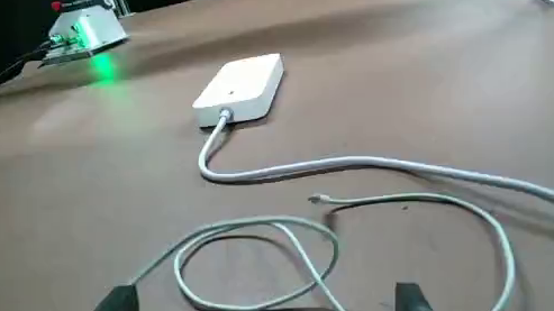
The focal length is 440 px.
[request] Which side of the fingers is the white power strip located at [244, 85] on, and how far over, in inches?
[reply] left: 2.2in
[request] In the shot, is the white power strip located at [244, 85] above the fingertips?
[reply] yes
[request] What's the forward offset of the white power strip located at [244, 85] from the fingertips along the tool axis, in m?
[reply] 0.397m
